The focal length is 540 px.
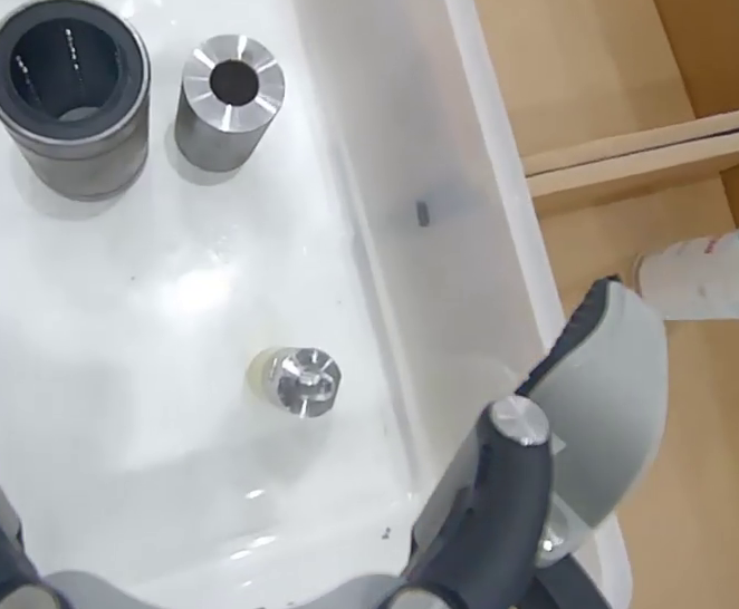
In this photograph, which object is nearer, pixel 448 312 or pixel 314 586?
pixel 448 312

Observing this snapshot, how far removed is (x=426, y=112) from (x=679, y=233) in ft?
0.67

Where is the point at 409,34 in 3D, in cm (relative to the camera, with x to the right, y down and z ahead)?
(1.4, -9.6, 18.7)

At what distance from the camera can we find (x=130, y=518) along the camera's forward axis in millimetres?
211

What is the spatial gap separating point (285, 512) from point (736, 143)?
25.1 cm

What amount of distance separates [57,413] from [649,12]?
383 millimetres

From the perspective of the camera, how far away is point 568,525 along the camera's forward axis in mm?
95

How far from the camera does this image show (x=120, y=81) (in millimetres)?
151

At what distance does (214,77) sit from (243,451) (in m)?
0.15

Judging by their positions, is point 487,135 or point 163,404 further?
point 163,404

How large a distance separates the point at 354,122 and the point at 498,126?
0.295 feet

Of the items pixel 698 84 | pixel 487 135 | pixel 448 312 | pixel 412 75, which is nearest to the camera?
pixel 487 135

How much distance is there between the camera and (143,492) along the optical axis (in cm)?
21.4

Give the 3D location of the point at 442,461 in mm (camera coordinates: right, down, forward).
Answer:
(30, 68, 249)

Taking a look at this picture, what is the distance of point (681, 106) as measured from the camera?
33.1 centimetres

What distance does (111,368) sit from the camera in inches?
8.27

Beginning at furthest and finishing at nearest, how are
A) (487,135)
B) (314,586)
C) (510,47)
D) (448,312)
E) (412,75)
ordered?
(510,47) → (314,586) → (448,312) → (412,75) → (487,135)

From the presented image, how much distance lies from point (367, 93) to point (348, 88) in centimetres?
1.7

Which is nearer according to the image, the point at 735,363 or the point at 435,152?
the point at 435,152

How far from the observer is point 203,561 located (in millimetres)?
223

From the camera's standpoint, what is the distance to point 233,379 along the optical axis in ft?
0.76

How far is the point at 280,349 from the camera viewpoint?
0.24 metres

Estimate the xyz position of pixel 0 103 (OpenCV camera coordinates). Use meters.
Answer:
(-0.110, -0.061, 0.136)
